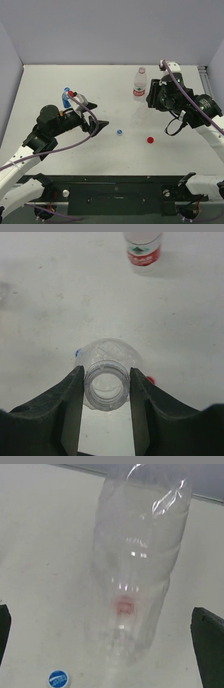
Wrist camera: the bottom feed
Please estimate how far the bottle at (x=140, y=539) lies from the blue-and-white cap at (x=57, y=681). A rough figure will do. roughly 27 cm
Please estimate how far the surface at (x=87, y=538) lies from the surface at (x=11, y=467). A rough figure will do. roughly 33 cm
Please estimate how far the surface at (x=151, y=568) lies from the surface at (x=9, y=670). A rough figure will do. roughly 31 cm
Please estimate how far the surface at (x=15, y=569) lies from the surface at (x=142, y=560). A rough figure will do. roughly 39 cm
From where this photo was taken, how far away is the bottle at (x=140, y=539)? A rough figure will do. roughly 21 cm
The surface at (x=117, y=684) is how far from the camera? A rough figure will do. roughly 42 cm
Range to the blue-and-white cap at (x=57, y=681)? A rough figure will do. roughly 41 cm
